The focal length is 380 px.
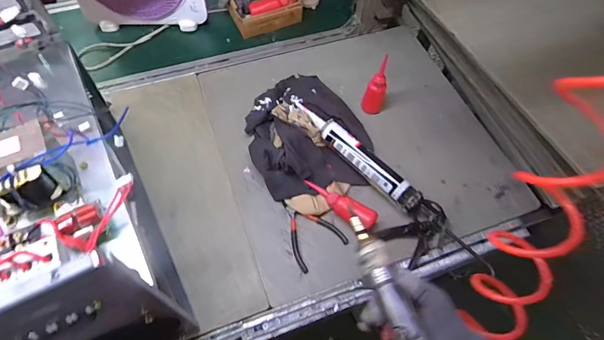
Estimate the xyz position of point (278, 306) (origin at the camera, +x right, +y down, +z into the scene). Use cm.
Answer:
(-4.3, 24.4, 67.3)

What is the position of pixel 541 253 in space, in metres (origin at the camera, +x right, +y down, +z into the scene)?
(0.237, 0.082, 0.373)

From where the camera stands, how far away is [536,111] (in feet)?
2.432

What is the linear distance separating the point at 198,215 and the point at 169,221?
56 mm

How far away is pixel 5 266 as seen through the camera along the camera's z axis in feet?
1.092

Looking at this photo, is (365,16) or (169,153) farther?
(365,16)

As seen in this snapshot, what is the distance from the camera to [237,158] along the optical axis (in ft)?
2.715

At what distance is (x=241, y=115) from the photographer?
868 mm

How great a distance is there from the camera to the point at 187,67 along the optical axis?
3.261 feet

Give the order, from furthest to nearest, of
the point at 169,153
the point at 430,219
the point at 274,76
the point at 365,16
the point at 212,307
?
the point at 365,16 > the point at 274,76 > the point at 169,153 > the point at 430,219 > the point at 212,307

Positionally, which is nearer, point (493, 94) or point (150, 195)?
point (150, 195)

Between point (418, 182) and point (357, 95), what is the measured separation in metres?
0.259

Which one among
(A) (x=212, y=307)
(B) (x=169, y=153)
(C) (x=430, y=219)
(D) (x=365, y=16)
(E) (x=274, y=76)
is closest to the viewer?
(A) (x=212, y=307)

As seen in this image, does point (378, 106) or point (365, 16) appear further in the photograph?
point (365, 16)

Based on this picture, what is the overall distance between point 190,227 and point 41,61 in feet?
1.232

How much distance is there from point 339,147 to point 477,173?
0.320m

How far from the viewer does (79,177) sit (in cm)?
50.8

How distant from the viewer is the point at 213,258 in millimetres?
713

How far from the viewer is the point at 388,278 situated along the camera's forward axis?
46.8 centimetres

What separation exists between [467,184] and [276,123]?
1.453 ft

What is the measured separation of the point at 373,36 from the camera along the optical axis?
1.032m

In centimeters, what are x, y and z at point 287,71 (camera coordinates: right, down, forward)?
(-3.5, -24.0, 91.9)

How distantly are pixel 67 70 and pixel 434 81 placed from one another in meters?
0.822
